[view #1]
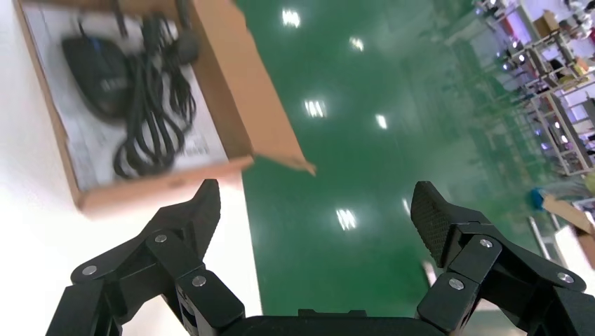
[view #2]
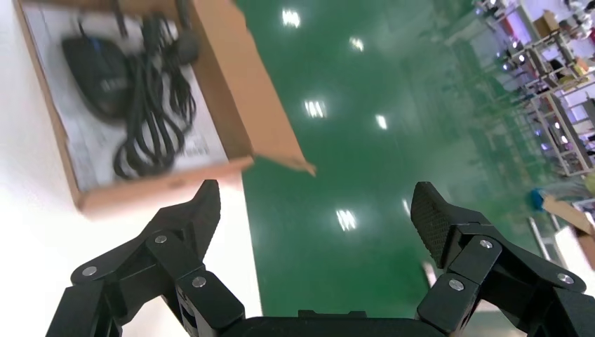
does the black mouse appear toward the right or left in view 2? left
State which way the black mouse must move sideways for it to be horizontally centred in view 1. right
